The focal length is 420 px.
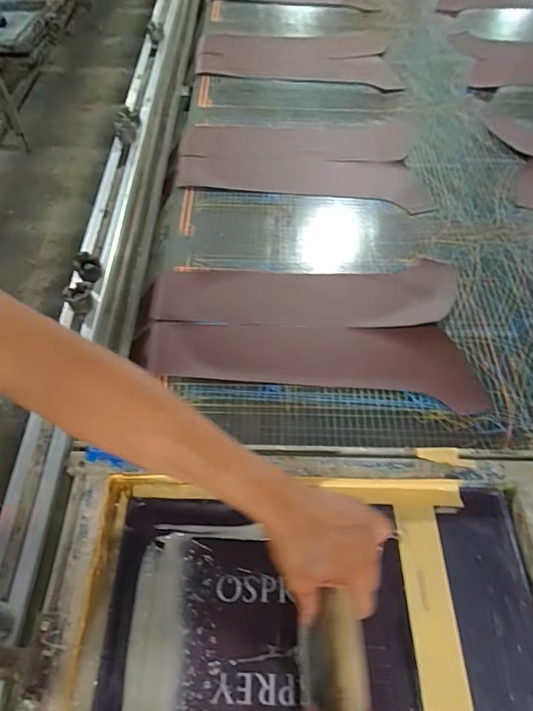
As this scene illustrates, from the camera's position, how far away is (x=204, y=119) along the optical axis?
91.1cm

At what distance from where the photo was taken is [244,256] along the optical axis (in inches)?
27.18

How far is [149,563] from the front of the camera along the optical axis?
446 millimetres

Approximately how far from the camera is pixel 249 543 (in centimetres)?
46.4

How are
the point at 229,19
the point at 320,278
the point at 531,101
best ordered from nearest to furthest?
the point at 320,278 → the point at 531,101 → the point at 229,19

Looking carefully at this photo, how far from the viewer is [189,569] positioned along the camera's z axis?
44.6 cm

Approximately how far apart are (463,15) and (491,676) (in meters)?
1.34

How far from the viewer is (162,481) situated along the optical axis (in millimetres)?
493

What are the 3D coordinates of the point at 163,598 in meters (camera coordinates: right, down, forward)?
(-0.109, 0.259, 0.429)

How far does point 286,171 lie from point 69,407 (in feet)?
2.18

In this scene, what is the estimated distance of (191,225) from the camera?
0.72 m

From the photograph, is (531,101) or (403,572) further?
(531,101)

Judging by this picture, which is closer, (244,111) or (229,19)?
(244,111)

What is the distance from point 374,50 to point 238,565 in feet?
3.63

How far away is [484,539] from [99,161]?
7.071 ft

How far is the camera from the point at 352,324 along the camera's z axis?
62.8cm

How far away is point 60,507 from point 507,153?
0.97 m

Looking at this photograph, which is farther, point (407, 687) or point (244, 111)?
point (244, 111)

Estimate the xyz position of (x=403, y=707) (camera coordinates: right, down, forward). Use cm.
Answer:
(13.1, 33.9, 38.7)

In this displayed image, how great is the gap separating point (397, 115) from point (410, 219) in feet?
0.96

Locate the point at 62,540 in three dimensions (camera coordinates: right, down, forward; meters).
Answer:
(-0.221, 0.201, 0.438)

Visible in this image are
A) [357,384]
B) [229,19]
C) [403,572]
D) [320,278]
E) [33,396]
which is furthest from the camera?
[229,19]

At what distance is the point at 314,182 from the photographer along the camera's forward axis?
813mm
